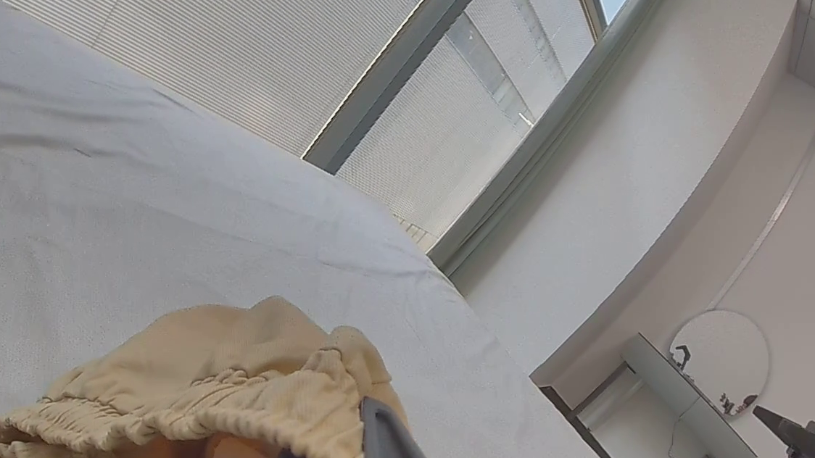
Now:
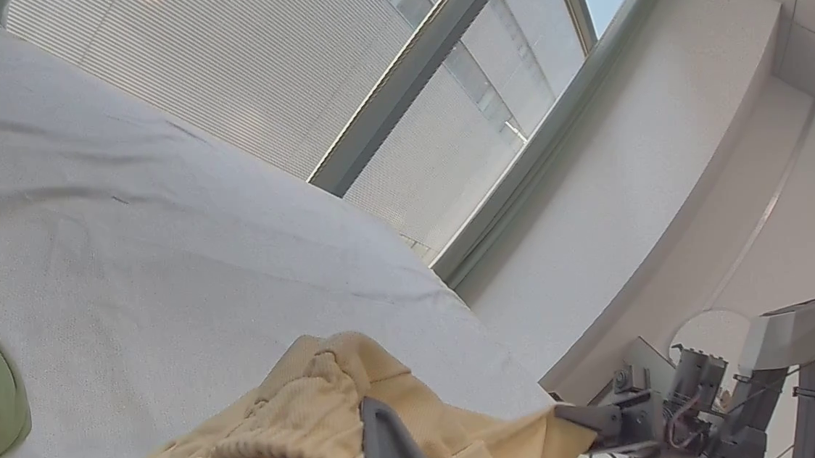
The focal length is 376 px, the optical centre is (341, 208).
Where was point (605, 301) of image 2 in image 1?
[604, 293]
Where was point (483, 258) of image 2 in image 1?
[483, 244]
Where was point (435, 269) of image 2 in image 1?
[430, 253]
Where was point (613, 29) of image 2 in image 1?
[623, 16]
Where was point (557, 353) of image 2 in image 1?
[552, 345]
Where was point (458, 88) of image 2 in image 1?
[459, 67]
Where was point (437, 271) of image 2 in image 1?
[432, 255]
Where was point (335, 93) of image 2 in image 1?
[330, 69]
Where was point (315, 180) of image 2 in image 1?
[309, 156]
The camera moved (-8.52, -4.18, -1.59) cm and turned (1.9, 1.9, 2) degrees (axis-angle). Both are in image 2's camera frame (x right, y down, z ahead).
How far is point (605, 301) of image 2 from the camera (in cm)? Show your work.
Match in image 1: (604, 293)
Lens distortion: too large to triangulate
Estimated depth: about 165.4 cm
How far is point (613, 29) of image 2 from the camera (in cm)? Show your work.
Match in image 1: (623, 16)
Lens distortion: too large to triangulate
Estimated depth: about 181.5 cm
